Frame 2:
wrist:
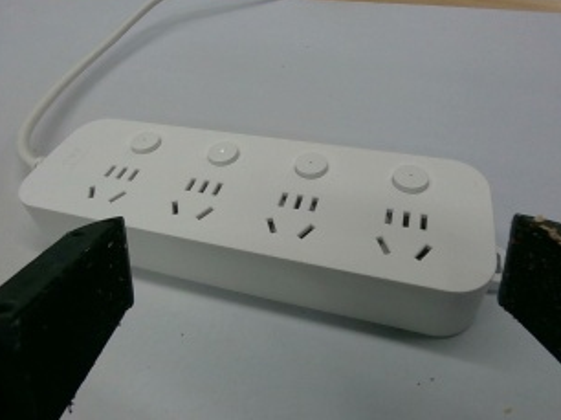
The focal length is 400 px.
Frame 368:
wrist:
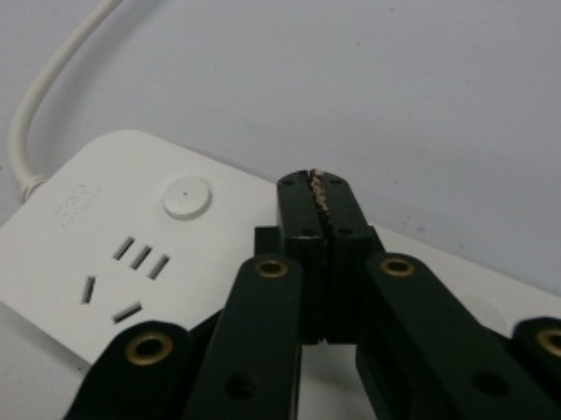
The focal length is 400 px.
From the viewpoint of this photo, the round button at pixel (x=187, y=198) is 11.8 cm away.
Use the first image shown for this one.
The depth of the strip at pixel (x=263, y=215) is 15.7 cm.
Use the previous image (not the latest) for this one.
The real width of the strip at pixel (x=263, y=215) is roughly 7.1 cm.
